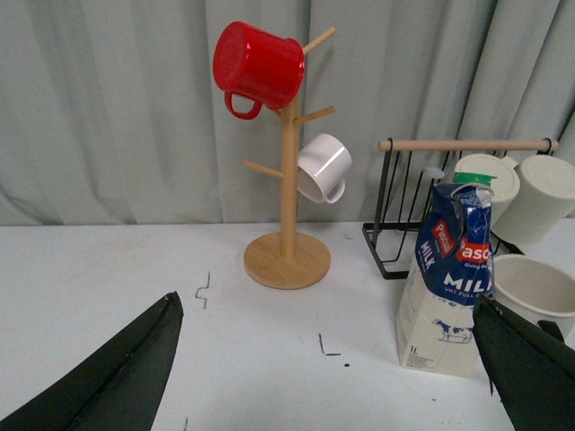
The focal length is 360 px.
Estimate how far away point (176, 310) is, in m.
0.096
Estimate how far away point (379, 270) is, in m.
0.513
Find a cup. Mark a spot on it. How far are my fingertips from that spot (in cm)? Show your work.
Where the fingertips would meet: at (319, 296), depth ≈ 10.2 cm
Cup: at (324, 161), depth ≈ 45.6 cm
Ahead = object depth − fingertip depth = 45.6 − 10.2 = 35.4 cm
Right of the fingertips ≈ 3.8 cm
Down from the fingertips ≈ -9.7 cm
Total distance = √(ahead² + right² + down²) = √(35.4² + 3.8² + (-9.7)²) = 36.9 cm
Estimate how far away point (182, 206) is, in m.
0.577
